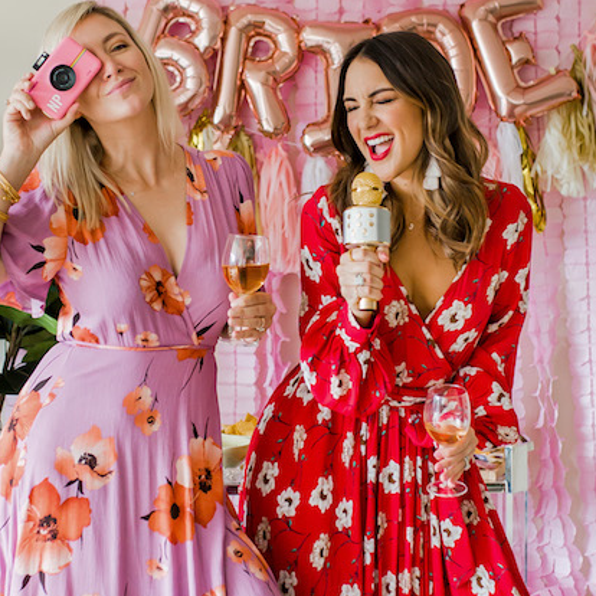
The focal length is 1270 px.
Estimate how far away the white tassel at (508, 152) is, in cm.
382.2
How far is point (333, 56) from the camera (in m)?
3.715
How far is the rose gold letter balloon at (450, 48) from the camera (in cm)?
377.0
